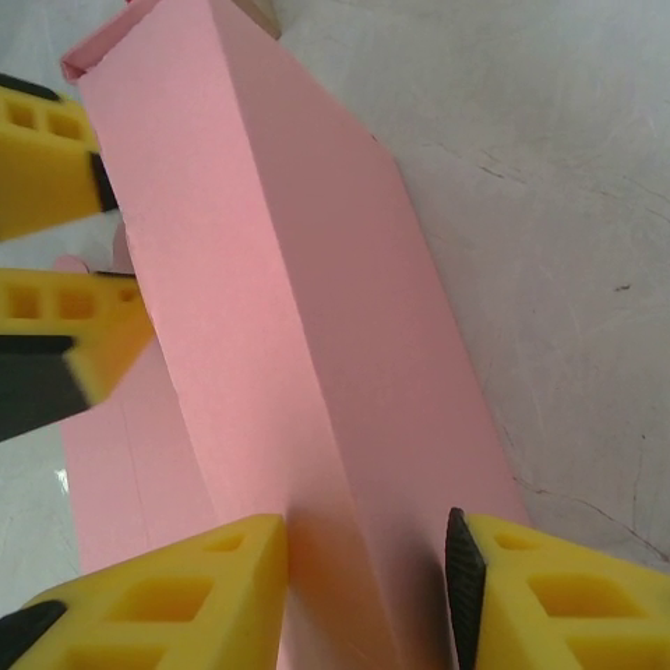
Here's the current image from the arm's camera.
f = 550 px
Prompt: distance from fingertips to the pink paper box @ x=332, y=411? A rough figure will do.
Response: about 2 centimetres

